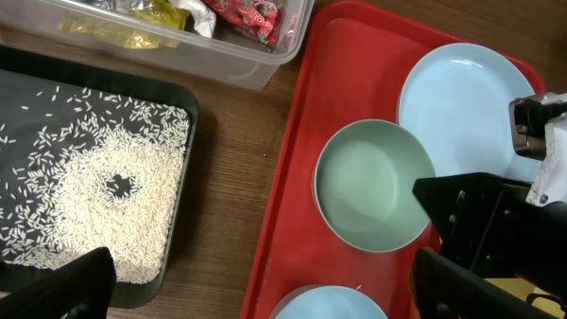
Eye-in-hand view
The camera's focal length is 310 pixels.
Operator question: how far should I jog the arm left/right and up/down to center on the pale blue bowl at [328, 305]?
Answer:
Lining the jaws up with the pale blue bowl at [328, 305] requires a translation of 6.2 cm to the right and 18.7 cm down.
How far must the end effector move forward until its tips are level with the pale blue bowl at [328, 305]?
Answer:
To be level with the pale blue bowl at [328, 305], the gripper must still advance 13.0 cm.
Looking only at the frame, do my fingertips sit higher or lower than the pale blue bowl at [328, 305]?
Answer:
In the frame, the fingertips appear higher than the pale blue bowl at [328, 305].
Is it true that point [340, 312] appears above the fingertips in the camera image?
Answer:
No.
